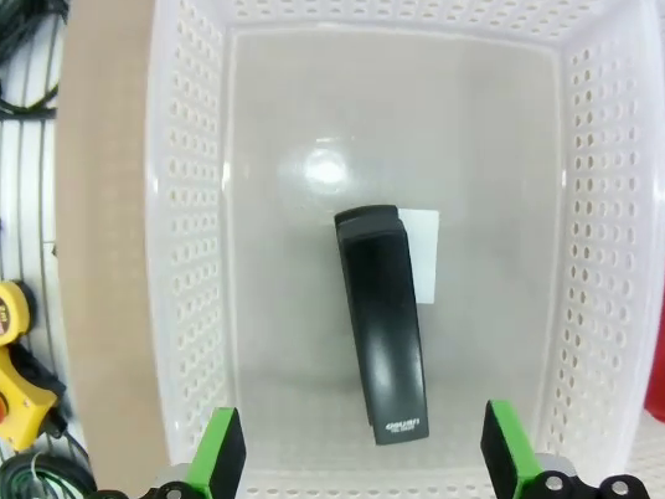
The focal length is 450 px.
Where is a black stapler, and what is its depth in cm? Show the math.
Location: (382, 340)
Opposite edges: (352, 330), (417, 319)
Span in pixels = sqrt((417 - 352)^2 + (330 - 319)^2) = 66 px
Actual span: about 2.9 cm
Depth = focal length * actual span / span in pixels = 450 * 2.9 / 66 = 19.8 cm
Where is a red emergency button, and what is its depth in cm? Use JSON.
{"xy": [3, 397], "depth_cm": 32.5}
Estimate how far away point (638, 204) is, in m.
0.18
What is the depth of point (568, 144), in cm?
22.6
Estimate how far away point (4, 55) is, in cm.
31.4
